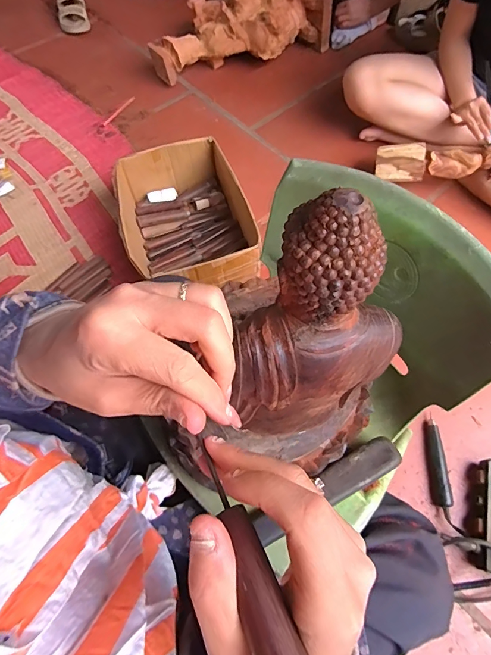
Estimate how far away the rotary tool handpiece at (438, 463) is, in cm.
73.1
